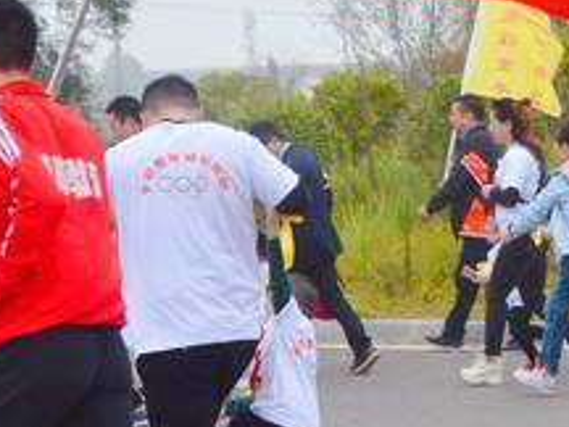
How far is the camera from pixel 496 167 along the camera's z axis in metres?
11.8

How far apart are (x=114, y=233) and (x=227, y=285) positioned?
43 cm

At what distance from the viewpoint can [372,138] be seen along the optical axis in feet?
72.7

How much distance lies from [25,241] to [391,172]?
14.9 m

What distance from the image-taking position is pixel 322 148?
77.9ft

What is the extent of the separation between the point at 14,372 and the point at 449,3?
2817 cm

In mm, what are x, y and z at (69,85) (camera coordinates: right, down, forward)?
(-3936, -2378, 31572)

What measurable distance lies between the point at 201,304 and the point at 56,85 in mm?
848

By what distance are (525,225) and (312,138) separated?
14377 millimetres

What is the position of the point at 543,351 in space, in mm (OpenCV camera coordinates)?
(1627, 872, 10450)

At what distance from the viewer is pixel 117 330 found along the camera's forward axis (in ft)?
16.2

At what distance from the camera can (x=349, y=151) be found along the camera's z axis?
2234 centimetres

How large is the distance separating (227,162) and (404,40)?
28062mm

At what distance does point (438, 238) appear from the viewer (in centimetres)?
1638

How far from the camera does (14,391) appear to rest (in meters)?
4.71

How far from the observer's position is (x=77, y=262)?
4765 millimetres

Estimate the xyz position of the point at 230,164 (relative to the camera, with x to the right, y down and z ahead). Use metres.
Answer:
(-0.17, -0.16, 5.55)

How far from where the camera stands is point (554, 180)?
10.1 metres
